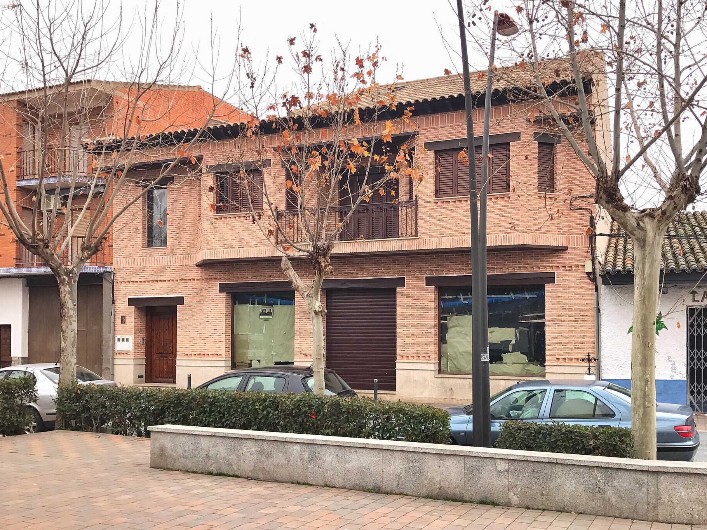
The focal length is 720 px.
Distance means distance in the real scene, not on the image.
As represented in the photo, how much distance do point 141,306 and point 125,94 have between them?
654 cm

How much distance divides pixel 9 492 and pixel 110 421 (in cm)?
375

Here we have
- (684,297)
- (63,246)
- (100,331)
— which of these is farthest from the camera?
(100,331)

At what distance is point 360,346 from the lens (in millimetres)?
19484

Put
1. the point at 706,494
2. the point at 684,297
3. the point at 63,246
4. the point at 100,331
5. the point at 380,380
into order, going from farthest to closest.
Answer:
the point at 100,331
the point at 380,380
the point at 684,297
the point at 63,246
the point at 706,494

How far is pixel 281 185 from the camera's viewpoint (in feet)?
64.2

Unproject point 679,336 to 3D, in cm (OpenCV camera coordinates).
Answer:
(718, 156, 1564)

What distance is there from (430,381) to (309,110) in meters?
8.32

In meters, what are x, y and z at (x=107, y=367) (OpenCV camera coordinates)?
(-7.74, 3.24, 22.70)

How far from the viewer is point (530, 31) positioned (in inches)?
320

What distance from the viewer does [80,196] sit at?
2406 centimetres

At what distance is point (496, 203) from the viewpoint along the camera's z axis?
17023 millimetres

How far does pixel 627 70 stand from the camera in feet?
25.9

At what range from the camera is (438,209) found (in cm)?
1781

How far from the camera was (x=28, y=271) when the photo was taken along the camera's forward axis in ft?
79.1

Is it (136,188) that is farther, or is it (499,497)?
(136,188)

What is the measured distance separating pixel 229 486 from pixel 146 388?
3.98 meters

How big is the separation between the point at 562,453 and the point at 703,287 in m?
9.67

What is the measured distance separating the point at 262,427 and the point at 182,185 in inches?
526

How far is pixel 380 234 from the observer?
18694mm

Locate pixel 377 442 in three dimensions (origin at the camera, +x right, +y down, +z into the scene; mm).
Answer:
(270, 1964, 7938)

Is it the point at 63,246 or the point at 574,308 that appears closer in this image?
the point at 63,246
